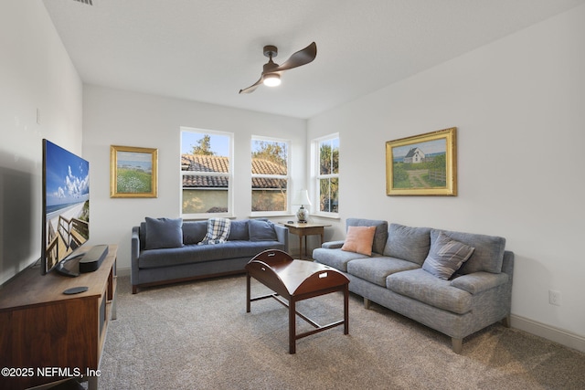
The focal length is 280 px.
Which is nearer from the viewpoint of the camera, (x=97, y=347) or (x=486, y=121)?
(x=97, y=347)

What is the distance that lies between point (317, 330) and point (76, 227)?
203 centimetres

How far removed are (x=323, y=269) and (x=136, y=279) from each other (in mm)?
2395

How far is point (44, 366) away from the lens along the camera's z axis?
1350 mm

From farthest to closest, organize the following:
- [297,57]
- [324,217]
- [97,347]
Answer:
[324,217] > [297,57] > [97,347]

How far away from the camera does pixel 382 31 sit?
2.57 metres

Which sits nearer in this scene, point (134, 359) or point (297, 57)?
point (134, 359)

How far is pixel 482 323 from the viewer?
233cm

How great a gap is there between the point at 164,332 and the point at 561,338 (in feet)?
10.7

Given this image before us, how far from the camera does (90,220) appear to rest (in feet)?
12.9

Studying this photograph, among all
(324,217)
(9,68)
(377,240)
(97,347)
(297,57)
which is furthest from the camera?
(324,217)

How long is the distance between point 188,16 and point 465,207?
10.4 feet

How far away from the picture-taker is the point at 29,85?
2004 millimetres

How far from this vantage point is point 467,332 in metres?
2.20

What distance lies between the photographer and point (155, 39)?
273cm

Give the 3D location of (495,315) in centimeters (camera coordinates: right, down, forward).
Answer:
(175, 104, 245)

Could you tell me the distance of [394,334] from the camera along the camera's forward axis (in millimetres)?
2436

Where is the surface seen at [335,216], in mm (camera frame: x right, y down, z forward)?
(725, 374, 4852)

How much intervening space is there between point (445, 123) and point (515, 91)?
67cm

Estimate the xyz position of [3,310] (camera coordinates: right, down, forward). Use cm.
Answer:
(-129, 51, 127)

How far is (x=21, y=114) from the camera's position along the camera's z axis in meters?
1.88

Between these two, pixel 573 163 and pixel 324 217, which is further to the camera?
pixel 324 217

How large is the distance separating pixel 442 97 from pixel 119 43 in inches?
135
